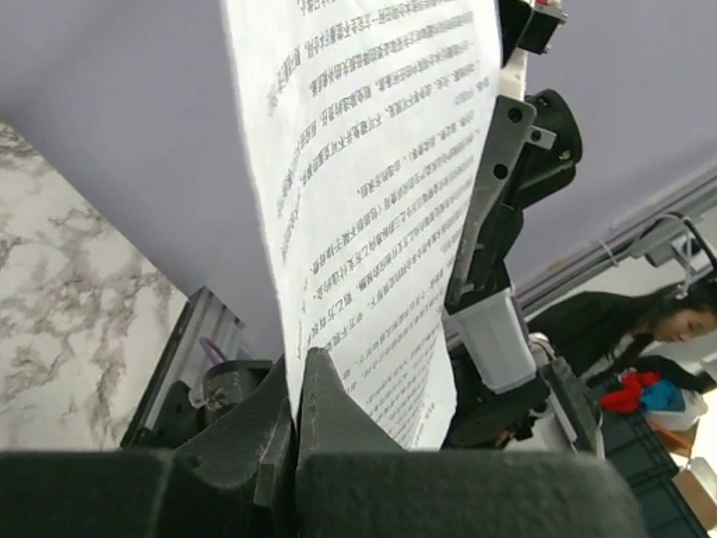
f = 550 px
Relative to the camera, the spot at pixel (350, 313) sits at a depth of 16 cm.
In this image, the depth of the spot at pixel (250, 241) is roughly 79 cm.
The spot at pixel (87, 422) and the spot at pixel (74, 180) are 37 cm apart.
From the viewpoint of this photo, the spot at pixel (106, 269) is 67 cm away.
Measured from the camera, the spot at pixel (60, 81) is 67 cm away.
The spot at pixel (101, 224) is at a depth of 71 cm.
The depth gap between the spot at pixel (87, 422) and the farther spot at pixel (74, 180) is 22 cm.
